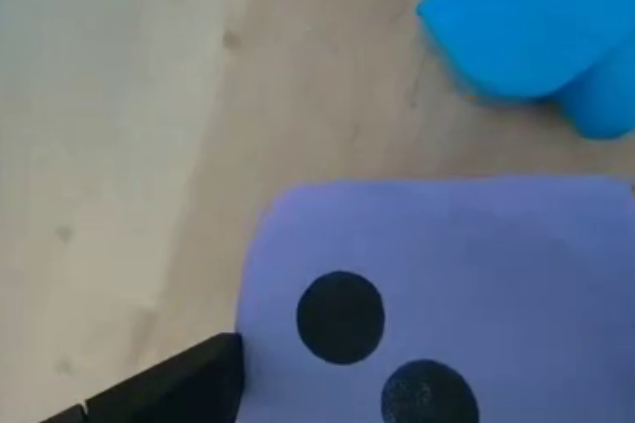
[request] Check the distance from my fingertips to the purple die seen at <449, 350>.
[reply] 1.0cm.
